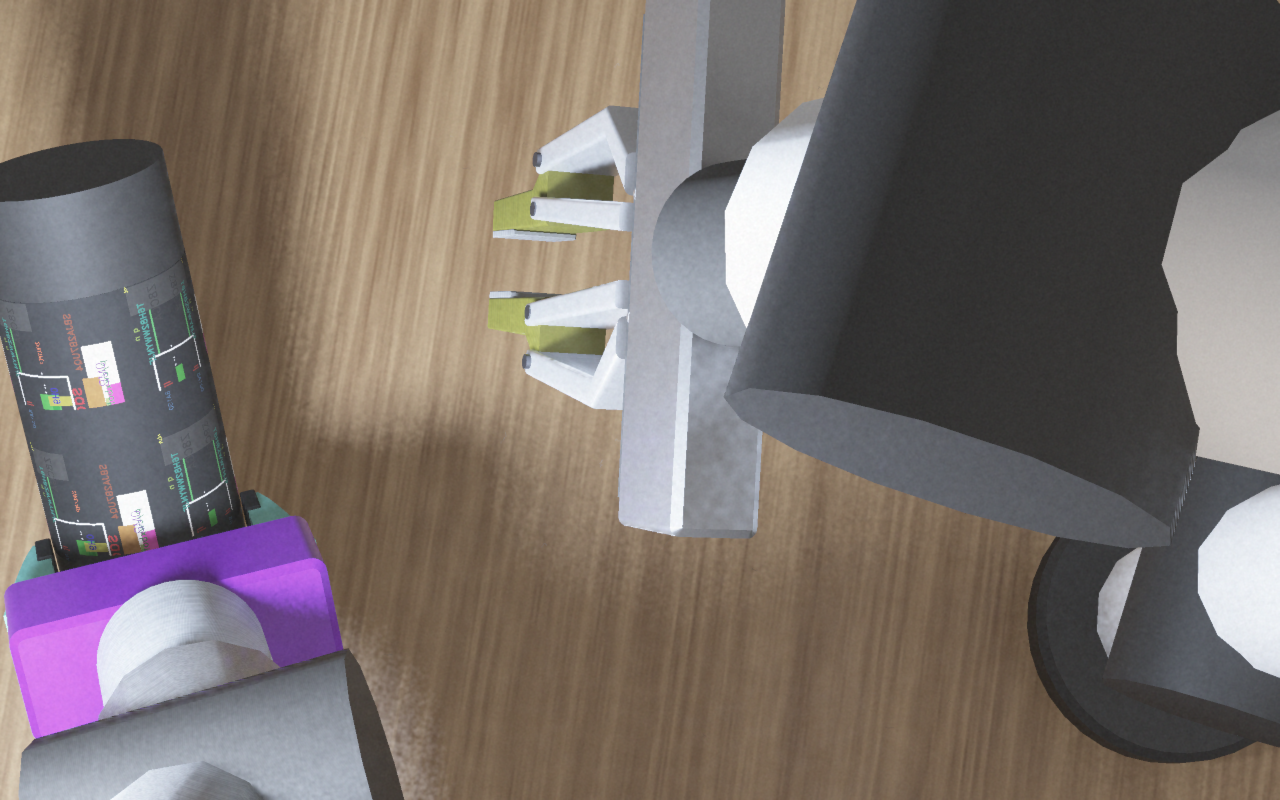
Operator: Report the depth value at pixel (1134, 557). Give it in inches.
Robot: 41.2 inches
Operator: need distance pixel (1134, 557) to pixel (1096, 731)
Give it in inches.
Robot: 3.5 inches
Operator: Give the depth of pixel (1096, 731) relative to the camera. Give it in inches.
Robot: 42.8 inches
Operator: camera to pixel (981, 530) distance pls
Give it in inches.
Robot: 44.7 inches
